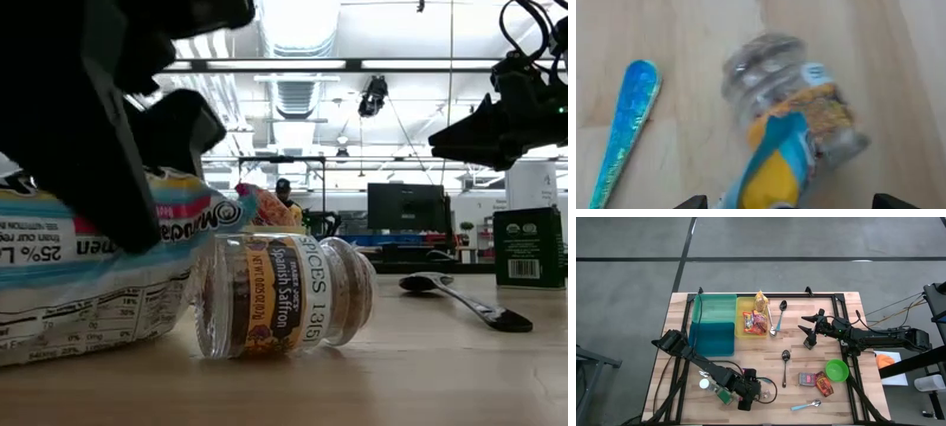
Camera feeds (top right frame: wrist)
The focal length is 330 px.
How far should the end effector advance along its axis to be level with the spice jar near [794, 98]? 0.6 in.
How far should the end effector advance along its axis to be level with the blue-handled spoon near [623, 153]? 1.5 in.
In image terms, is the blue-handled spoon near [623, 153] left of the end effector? Yes
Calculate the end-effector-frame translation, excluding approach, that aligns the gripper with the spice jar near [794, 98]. Just 0.1 in right and 1.4 in up.
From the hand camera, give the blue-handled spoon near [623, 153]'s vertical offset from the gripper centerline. About 0.2 in up.
